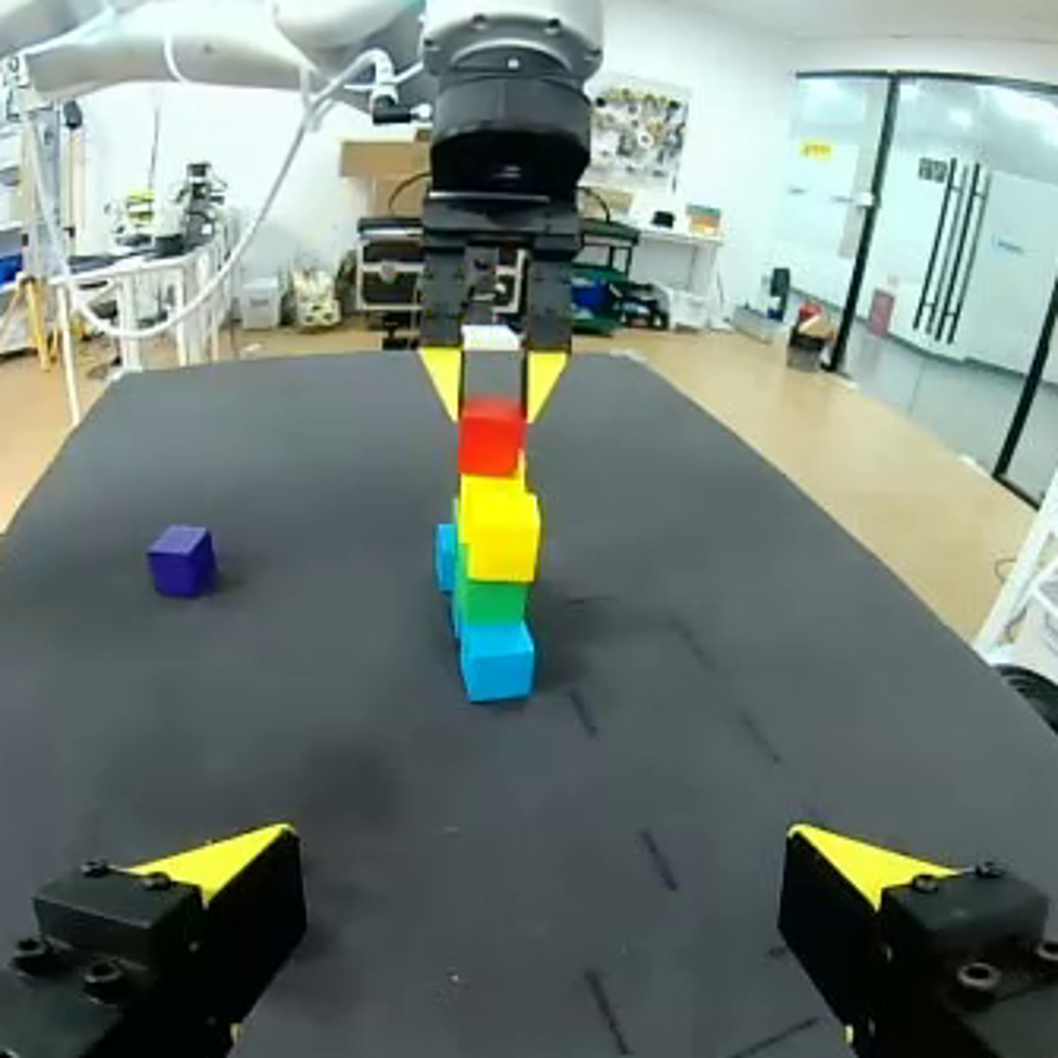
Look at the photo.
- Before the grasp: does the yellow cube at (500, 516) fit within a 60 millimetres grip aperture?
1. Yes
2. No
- 1
